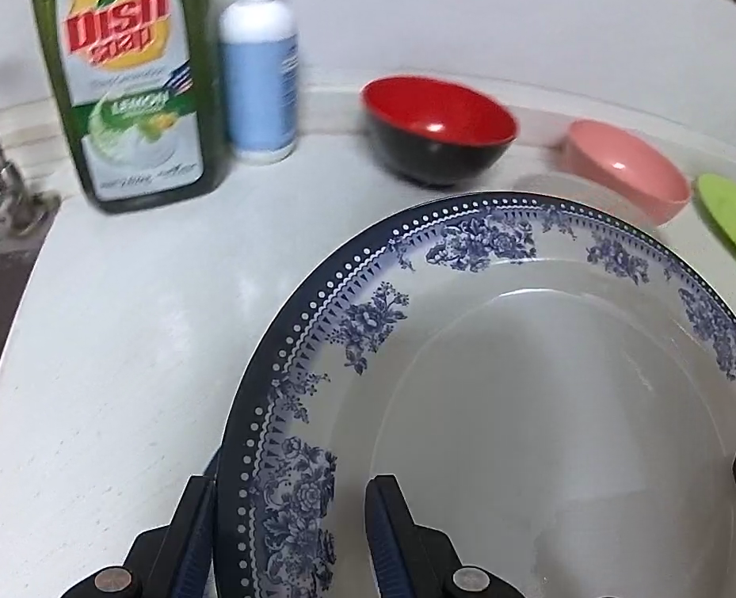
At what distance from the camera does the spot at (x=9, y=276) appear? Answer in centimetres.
32.2 cm
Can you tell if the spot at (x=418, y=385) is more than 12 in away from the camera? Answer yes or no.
No
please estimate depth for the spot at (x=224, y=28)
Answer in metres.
0.294 m
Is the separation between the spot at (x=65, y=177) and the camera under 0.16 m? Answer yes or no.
No
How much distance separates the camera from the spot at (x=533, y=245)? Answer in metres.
0.172 m
